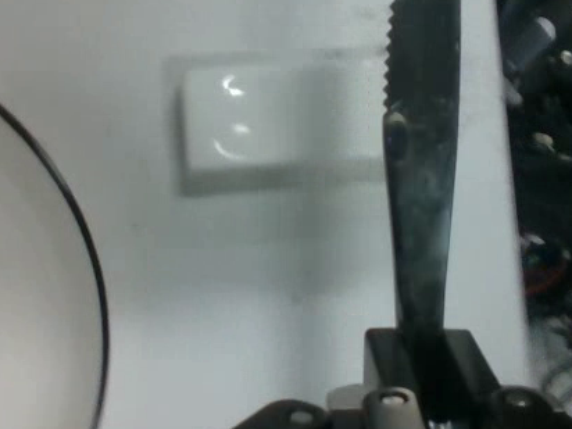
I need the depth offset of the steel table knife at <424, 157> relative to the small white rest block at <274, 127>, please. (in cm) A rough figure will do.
-7
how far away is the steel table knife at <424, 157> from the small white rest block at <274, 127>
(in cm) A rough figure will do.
8
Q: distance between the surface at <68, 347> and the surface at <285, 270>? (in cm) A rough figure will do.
7
